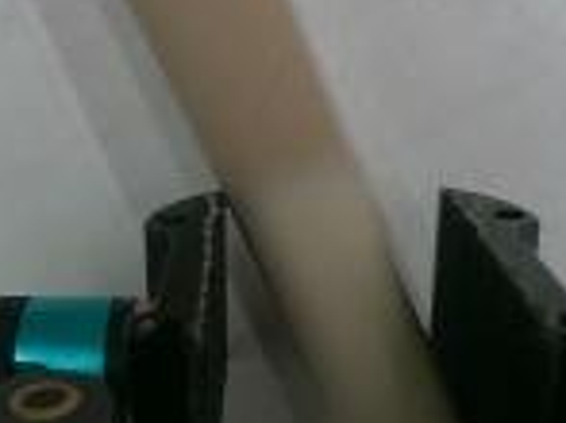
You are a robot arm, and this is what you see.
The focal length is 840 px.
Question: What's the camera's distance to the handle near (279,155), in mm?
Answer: 98 millimeters from the camera.

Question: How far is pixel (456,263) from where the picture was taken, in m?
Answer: About 0.088 meters.

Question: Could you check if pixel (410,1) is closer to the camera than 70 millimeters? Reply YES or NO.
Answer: NO.

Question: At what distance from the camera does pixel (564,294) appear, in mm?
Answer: Around 72 millimeters.

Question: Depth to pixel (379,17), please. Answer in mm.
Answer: That's 117 millimeters.

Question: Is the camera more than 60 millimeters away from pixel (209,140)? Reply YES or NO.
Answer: YES.

